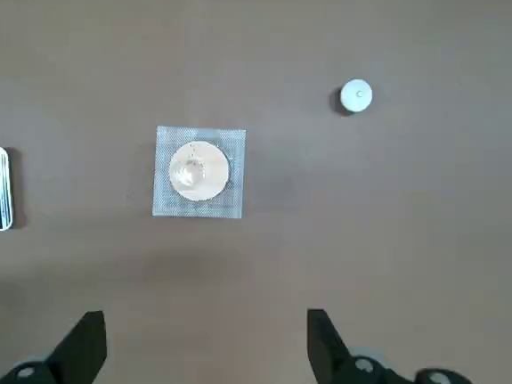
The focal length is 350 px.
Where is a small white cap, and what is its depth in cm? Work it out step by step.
Location: (356, 95)
Edge pixels: (356, 79), (356, 111)
Apparent span = 111 - 79 = 32 px
True span ≈ 5.2 cm
Distance from the camera = focal length * true span / apparent span = 350 * 5.2 / 32 = 56.9 cm
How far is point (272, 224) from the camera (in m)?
0.607
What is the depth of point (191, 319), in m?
0.622
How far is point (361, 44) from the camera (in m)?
0.582
